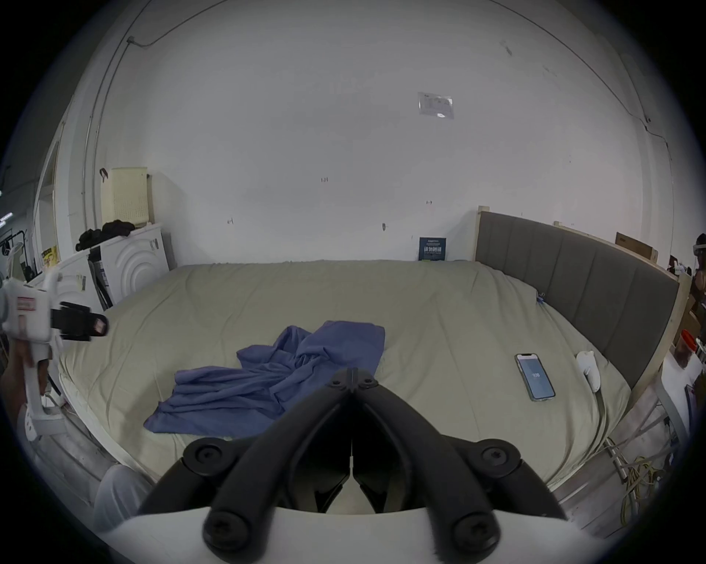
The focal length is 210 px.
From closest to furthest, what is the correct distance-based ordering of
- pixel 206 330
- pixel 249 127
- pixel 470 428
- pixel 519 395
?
pixel 470 428 < pixel 519 395 < pixel 206 330 < pixel 249 127

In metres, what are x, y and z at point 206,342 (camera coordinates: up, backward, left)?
(-0.167, -0.470, 0.406)

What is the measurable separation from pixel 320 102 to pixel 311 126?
16.4 cm

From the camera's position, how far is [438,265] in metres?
1.05

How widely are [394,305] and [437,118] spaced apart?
3.780ft

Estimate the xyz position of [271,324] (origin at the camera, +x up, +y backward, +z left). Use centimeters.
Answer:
(-12.2, -56.9, 23.7)

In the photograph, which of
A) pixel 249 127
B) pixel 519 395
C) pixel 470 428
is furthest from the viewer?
pixel 249 127

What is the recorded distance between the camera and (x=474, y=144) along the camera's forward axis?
3.188 feet

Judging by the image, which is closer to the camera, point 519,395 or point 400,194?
point 519,395

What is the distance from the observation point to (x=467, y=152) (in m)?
1.00

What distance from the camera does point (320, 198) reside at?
1146 mm

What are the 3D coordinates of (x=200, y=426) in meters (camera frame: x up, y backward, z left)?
(-0.251, -0.240, 0.266)

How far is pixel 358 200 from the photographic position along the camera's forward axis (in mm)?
1149

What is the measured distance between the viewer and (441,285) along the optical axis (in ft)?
2.60

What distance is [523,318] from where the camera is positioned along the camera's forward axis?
52.2 cm

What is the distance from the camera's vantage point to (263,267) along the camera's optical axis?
3.525 feet

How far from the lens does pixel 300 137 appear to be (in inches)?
39.62

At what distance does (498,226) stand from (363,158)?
827mm

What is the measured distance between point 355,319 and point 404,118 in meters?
1.16

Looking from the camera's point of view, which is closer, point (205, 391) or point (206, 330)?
point (205, 391)

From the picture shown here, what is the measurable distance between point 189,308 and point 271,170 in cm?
90.3

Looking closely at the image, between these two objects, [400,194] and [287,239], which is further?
[287,239]

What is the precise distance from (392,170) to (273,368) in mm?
1141
